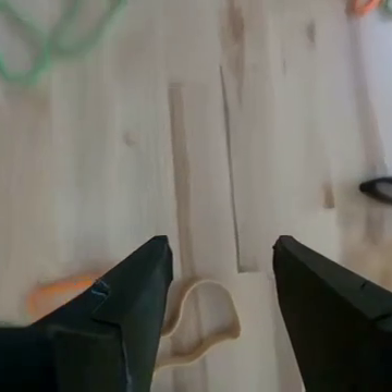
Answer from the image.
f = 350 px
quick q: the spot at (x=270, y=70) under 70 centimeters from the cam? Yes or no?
Yes.
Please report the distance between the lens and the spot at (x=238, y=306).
27.3 centimeters.
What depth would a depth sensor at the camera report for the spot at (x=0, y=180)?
25.2 centimeters.
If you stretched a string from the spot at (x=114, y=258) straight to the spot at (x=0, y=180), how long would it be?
9.9 centimeters.
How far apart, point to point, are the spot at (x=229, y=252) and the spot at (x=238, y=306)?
4.2 centimeters.
